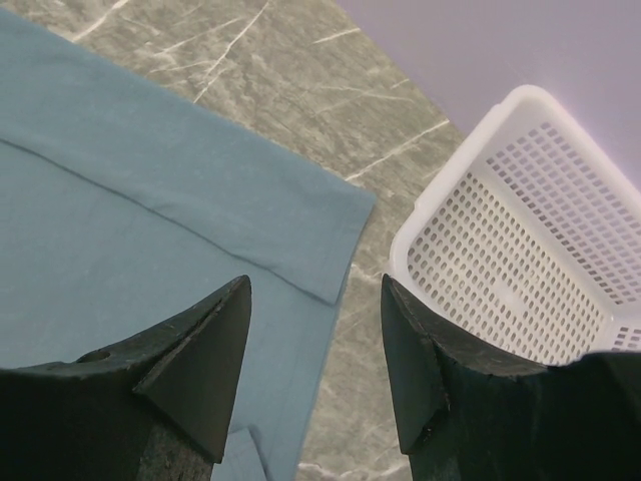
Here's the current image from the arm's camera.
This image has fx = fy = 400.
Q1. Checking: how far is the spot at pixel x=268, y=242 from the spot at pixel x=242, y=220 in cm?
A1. 3.1 centimeters

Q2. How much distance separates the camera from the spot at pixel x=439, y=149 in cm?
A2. 45.6 centimeters

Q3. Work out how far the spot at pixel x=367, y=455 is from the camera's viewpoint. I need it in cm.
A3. 35.7 centimeters

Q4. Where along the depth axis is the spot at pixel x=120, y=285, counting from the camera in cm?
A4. 31.8 centimeters

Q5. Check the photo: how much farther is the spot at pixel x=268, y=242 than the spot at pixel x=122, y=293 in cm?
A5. 4.8 centimeters

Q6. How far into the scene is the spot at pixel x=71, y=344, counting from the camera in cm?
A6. 29.8 centimeters

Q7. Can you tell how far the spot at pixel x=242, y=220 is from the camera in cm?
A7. 36.2 centimeters

